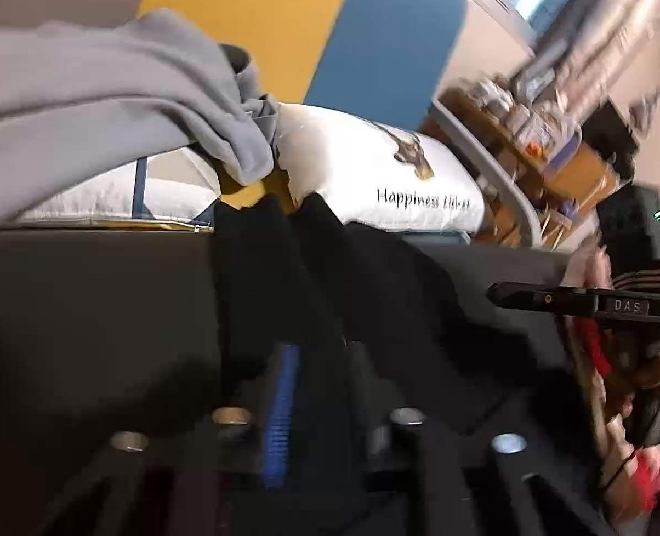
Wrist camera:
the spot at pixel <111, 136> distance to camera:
305 mm
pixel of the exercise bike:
Exercise bike not visible
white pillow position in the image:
<369, 164>
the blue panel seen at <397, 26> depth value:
661 mm
